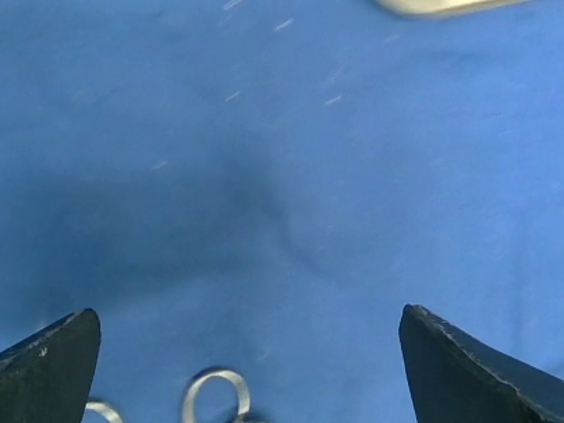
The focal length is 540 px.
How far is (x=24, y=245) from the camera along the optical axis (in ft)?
0.542

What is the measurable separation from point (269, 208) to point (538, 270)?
0.132 m

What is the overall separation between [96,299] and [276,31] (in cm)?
10.5

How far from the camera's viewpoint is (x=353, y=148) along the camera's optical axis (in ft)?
0.643

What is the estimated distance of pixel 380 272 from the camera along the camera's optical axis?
0.703 ft

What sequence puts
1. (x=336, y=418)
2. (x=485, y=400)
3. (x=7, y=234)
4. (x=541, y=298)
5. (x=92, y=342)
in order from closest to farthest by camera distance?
(x=485, y=400) < (x=92, y=342) < (x=7, y=234) < (x=336, y=418) < (x=541, y=298)

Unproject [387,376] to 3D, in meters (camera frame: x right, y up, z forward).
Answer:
(0.045, -0.070, 0.229)

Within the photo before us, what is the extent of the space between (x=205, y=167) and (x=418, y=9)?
92mm

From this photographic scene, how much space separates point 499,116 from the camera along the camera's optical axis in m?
0.215

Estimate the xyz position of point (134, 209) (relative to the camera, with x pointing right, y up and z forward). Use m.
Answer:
(-0.047, 0.001, 0.174)

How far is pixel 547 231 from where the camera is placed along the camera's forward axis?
23.8 cm

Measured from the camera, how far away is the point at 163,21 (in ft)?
0.534

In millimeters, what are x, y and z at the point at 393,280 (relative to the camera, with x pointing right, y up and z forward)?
(45, -28, 217)

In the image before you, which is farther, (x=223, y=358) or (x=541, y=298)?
(x=541, y=298)

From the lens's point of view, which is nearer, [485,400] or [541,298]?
[485,400]

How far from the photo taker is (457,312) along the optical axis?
0.232 metres

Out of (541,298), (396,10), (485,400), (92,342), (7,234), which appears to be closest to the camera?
(485,400)

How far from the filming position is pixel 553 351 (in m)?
0.258

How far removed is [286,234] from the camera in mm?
196

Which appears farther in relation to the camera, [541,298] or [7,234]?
[541,298]

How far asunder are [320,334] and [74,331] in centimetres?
10.9

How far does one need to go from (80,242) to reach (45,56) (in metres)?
0.057
